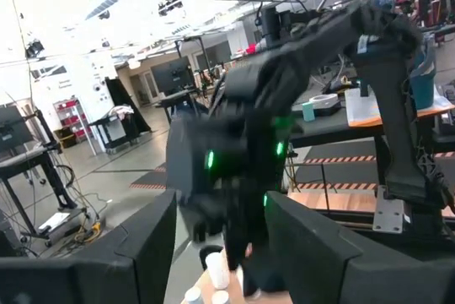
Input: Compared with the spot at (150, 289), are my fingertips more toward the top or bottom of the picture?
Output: top
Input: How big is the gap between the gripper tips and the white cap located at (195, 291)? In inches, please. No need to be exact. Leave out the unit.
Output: 15
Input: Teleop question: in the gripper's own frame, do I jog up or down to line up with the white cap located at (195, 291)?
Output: down
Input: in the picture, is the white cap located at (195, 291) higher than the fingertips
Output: no
